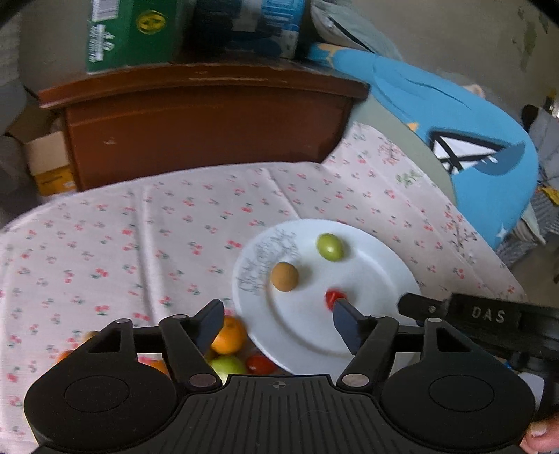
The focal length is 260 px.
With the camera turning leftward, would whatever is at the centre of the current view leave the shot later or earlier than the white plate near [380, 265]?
Later.

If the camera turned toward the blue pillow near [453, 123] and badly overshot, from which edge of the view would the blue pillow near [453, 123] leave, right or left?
Left.

